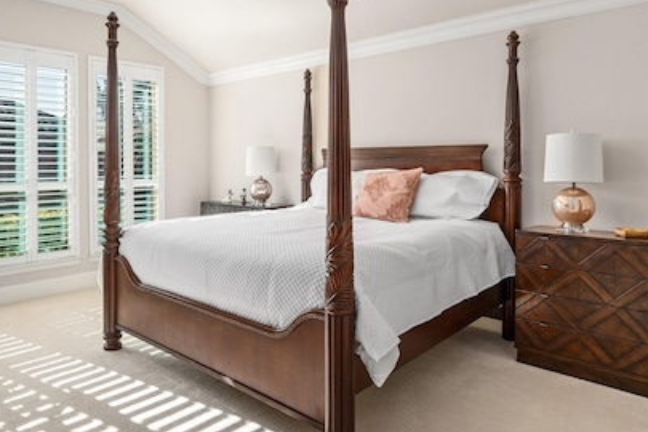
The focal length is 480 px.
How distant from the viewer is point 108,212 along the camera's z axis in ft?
10.8

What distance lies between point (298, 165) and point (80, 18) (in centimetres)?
272

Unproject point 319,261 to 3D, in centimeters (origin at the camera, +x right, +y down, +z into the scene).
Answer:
(-3, 20, 227)

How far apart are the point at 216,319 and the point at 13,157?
2.92 m

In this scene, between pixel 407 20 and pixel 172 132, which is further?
pixel 172 132

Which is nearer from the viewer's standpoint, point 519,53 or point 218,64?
point 519,53

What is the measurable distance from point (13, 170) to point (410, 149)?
11.8ft

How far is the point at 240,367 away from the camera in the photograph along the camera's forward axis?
2532 mm

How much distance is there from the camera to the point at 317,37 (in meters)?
4.71

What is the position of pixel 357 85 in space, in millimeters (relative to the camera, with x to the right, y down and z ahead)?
(318, -1304, 4743)

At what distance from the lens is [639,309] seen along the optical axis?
2928 millimetres

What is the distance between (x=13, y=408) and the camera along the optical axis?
2.51m

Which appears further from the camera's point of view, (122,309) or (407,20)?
(407,20)

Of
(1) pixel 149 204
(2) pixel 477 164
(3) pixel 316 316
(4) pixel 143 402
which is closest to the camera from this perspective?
(3) pixel 316 316

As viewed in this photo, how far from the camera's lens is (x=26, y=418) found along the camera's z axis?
96.0 inches

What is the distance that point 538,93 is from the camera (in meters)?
3.79

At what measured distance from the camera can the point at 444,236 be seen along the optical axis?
10.2ft

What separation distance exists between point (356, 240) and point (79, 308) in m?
2.79

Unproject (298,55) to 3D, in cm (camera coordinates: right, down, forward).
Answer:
(-29, -175, 508)

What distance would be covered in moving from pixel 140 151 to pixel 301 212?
2238 millimetres

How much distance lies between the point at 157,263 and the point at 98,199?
2.32 m

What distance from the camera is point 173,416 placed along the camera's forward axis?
2.53 meters

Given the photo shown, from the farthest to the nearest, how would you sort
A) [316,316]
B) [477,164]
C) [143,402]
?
[477,164], [143,402], [316,316]
